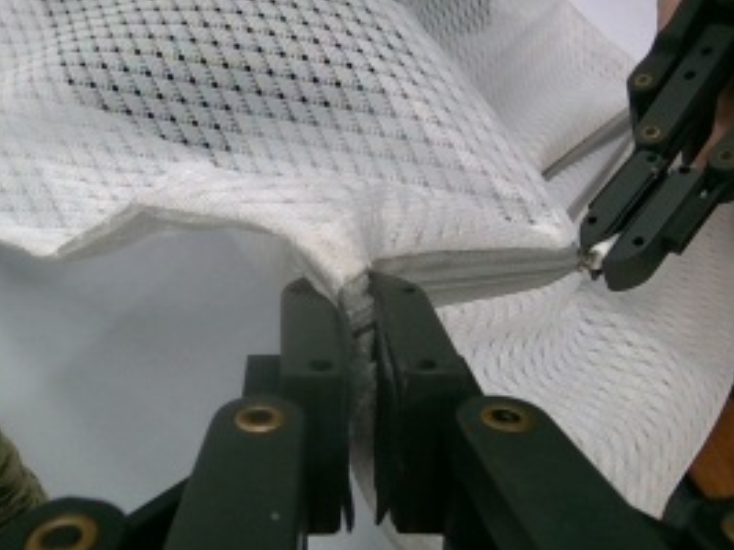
The estimated depth of pixel x=89, y=493 from the camera is 5.9 inches.
Relative to the camera, pixel x=119, y=477 sits at a depth of 6.1 inches.
Depth-wise, of pixel x=218, y=479 and pixel x=361, y=331, the nearer is pixel x=218, y=479.
The camera's distance to pixel x=67, y=328 comes out to 6.9 inches.
